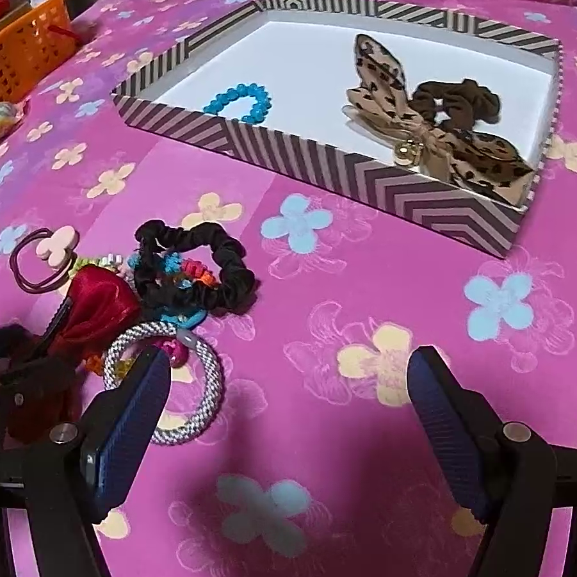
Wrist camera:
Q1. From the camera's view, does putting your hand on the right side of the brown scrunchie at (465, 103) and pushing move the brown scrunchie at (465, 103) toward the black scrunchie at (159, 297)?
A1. yes

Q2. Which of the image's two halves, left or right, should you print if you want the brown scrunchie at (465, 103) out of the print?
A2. left

